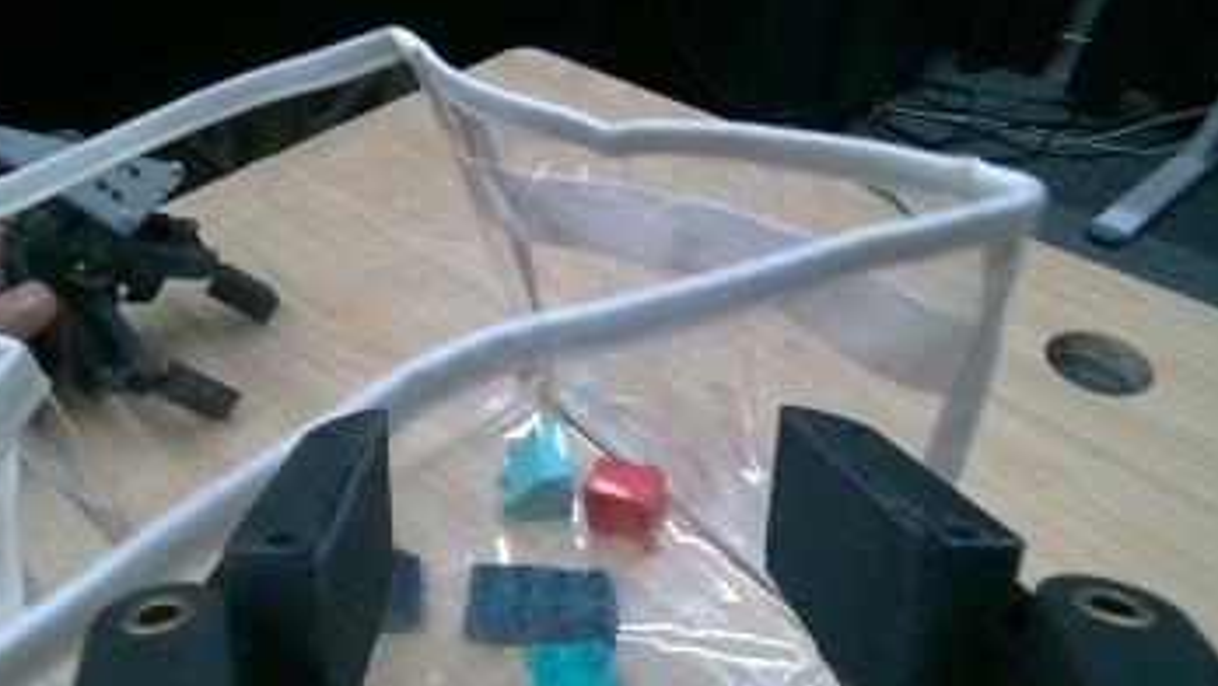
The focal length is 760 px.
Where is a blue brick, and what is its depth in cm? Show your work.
Pixel: (537, 603)
Opposite edges: (467, 602), (614, 606)
Apparent size = sqrt((614 - 467)^2 + (606 - 602)^2) = 147 px
True size ≈ 6.0 cm
Depth = focal length * true size / apparent size = 760 * 6.0 / 147 = 31.0 cm
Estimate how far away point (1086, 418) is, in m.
0.371
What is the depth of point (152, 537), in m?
0.090
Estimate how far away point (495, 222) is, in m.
0.261
